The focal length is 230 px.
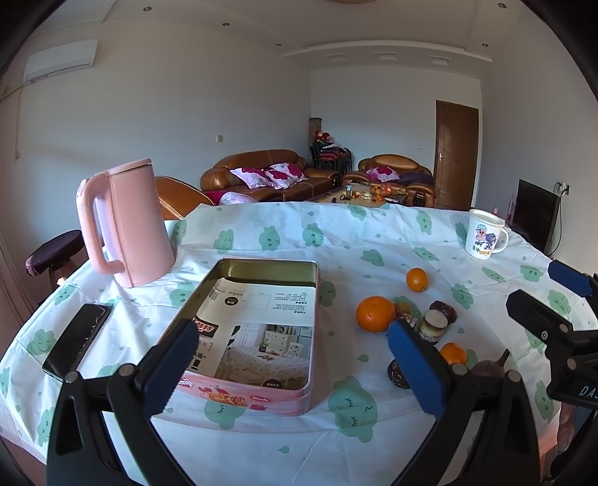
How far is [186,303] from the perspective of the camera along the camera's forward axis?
23.9 cm

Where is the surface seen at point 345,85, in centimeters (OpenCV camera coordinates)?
(106.9, -345.9, 359.0)

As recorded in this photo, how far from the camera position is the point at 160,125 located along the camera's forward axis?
1884mm

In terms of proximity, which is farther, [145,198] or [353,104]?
[353,104]

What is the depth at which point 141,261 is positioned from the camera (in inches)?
13.30

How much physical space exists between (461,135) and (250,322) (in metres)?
4.783

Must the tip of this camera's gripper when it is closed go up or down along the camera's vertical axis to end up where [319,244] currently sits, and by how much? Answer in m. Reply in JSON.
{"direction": "up", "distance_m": 0.059}

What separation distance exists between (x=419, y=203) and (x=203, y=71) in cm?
351.7

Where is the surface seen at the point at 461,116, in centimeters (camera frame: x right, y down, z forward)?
(315.2, -259.3, 277.4)

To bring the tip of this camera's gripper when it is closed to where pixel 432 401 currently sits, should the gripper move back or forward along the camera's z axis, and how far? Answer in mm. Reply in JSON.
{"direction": "back", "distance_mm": 75}

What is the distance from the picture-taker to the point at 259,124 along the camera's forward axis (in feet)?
10.292

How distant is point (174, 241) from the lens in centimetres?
45.9

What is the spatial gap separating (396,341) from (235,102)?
3.466 m

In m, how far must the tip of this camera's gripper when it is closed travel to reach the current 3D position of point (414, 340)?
0.071

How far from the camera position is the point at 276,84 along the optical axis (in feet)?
10.307

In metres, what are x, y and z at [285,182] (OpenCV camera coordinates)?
(-0.094, -0.940, 2.816)

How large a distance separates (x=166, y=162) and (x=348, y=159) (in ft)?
10.714

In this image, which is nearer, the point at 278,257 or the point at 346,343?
the point at 346,343

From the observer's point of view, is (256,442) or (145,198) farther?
(145,198)

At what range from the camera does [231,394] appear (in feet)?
0.526

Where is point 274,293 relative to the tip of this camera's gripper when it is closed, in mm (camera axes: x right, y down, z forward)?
(-26, 19, 198)

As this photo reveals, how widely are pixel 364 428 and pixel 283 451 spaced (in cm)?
7.1

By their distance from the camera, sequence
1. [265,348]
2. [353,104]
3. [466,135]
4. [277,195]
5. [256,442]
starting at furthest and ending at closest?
1. [353,104]
2. [466,135]
3. [277,195]
4. [265,348]
5. [256,442]

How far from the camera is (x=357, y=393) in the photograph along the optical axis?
0.599 feet

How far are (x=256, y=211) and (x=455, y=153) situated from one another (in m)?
4.515

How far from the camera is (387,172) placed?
3284 millimetres

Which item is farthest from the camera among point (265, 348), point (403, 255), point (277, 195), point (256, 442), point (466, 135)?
point (466, 135)
